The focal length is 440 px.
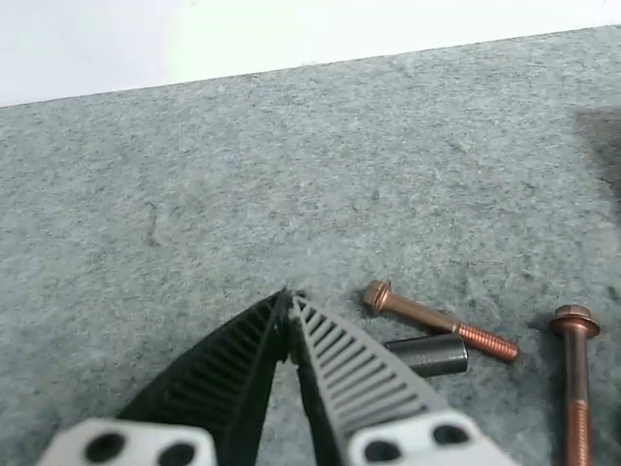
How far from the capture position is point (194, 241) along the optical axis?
27.2 cm

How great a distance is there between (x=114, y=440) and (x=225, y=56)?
15.63 inches

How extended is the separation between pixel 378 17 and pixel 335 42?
0.044 metres

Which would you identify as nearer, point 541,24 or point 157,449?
point 157,449

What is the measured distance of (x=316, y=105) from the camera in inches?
14.66

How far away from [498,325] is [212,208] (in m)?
0.187

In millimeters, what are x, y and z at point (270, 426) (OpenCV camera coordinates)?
(-18, 84, 190)

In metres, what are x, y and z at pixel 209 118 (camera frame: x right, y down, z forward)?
(-0.087, -0.097, 0.373)

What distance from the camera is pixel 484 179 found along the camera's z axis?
0.287m

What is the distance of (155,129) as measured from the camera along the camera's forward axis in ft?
1.208

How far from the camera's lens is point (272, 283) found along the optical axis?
244 millimetres

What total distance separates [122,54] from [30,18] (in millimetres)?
76

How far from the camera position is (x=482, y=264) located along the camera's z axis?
23.9 centimetres

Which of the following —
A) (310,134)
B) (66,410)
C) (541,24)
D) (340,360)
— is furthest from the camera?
(541,24)

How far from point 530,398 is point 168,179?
0.263 meters

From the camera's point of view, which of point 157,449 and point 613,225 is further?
point 613,225

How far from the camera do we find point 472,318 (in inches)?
8.53

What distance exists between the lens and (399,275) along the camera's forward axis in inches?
9.43

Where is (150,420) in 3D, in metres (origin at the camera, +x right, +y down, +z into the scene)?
(-0.029, 0.034, 0.079)

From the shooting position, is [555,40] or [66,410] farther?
[555,40]

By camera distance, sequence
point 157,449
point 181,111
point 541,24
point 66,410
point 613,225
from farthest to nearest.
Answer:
point 541,24
point 181,111
point 613,225
point 66,410
point 157,449

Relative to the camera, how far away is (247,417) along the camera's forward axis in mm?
89

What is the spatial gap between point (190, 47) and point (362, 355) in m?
0.383
